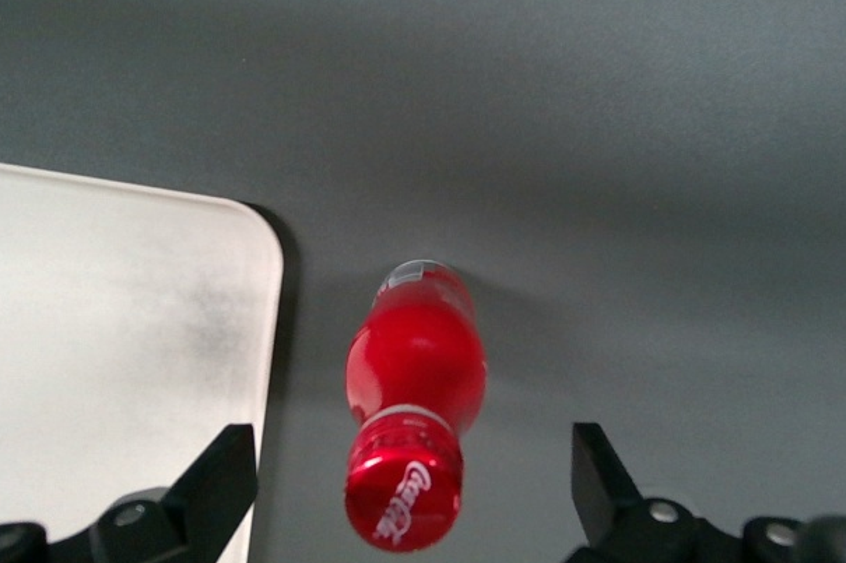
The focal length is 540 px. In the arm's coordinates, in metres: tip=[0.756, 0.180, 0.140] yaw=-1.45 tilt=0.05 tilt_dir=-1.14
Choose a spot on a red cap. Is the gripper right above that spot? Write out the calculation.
Red cap: at (402, 498)
Going straight down, the gripper lands at: (407, 434)
Error right in the picture ≈ 0.000 m
Error up in the picture ≈ -0.002 m
Picture right, in the arm's axes = (cos(yaw), sin(yaw)) = (cos(-1.45), sin(-1.45)) = (0.121, -0.993)
Picture up, in the arm's axes = (-sin(yaw), cos(yaw)) = (0.993, 0.121)
Move = error right · picture right + error up · picture up = 0.000 · (0.121, -0.993) + (-0.002) · (0.993, 0.121) = (-0.002, 0.000) m
Target = tip + move = (0.756, 0.180) + (-0.002, 0.000) = (0.754, 0.180) m
Length of the move = √((-0.002)² + 0.000²) = 0.002 m
Lined up (within 0.02 m)? 0.002 < 0.02, so yes
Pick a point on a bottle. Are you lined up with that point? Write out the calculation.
Bottle: at (414, 366)
Going straight down, the gripper lands at: (407, 434)
Error right in the picture ≈ 0.003 m
Error up in the picture ≈ 0.013 m
Picture right, in the arm's axes = (cos(yaw), sin(yaw)) = (cos(-1.45), sin(-1.45)) = (0.121, -0.993)
Picture up, in the arm's axes = (-sin(yaw), cos(yaw)) = (0.993, 0.121)
Move = error right · picture right + error up · picture up = 0.003 · (0.121, -0.993) + 0.013 · (0.993, 0.121) = (0.013, -0.001) m
Target = tip + move = (0.756, 0.180) + (0.013, -0.001) = (0.769, 0.179) m
Length of the move = √(0.013² + (-0.001)²) = 0.013 m
Lined up (within 0.02 m)? 0.013 < 0.02, so yes
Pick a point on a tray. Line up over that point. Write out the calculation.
Tray: at (113, 331)
Going straight down, the gripper lands at: (407, 434)
Error right in the picture ≈ -0.163 m
Error up in the picture ≈ -0.004 m
Picture right, in the arm's axes = (cos(yaw), sin(yaw)) = (cos(-1.45), sin(-1.45)) = (0.121, -0.993)
Picture up, in the arm's axes = (-sin(yaw), cos(yaw)) = (0.993, 0.121)
Move = error right · picture right + error up · picture up = -0.163 · (0.121, -0.993) + (-0.004) · (0.993, 0.121) = (-0.024, 0.161) m
Target = tip + move = (0.756, 0.180) + (-0.024, 0.161) = (0.732, 0.341) m
Length of the move = √((-0.024)² + 0.161²) = 0.163 m
Lined up to begin with (within 0.02 m)? 0.163 ≥ 0.02, so no
